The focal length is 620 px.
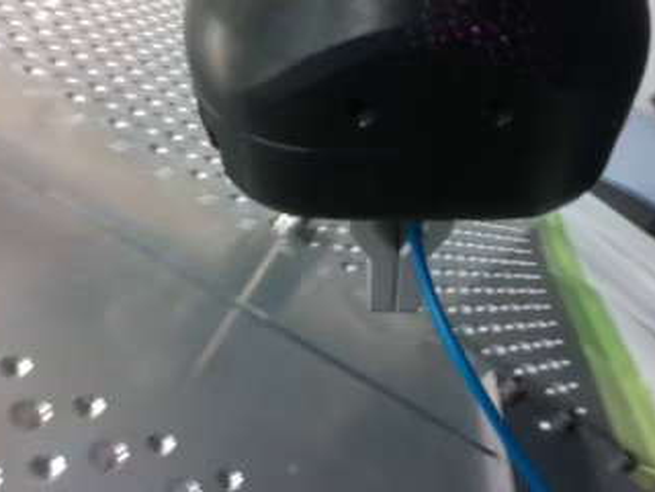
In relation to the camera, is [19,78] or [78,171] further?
[19,78]

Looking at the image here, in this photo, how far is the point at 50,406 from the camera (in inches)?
5.91

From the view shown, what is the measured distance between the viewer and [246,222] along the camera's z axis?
0.883 ft

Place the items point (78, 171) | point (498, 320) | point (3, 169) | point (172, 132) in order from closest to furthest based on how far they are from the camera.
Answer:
point (3, 169)
point (78, 171)
point (172, 132)
point (498, 320)

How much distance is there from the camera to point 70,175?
0.743 feet

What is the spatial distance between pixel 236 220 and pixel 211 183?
0.081ft

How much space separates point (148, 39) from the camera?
37.0cm

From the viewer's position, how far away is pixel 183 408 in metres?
0.171

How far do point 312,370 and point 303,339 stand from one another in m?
0.015

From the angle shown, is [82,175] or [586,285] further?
[586,285]

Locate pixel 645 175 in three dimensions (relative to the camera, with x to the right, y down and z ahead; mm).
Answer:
(522, -116, 1011)

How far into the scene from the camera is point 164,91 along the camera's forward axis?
32.9 cm

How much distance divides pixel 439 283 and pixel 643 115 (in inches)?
47.51

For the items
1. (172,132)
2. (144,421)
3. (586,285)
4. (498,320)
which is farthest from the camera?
(586,285)

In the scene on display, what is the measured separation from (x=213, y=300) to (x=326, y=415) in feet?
0.180

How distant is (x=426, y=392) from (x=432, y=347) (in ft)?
0.110

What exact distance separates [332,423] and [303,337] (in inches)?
1.51

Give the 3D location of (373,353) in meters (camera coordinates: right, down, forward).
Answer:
(0.018, 0.043, 0.244)

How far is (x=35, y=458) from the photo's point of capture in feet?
0.454

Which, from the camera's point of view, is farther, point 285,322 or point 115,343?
point 285,322

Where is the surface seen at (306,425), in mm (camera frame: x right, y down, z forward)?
(-7, 56, 192)

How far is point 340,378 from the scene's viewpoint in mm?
221

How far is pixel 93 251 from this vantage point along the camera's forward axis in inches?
7.94
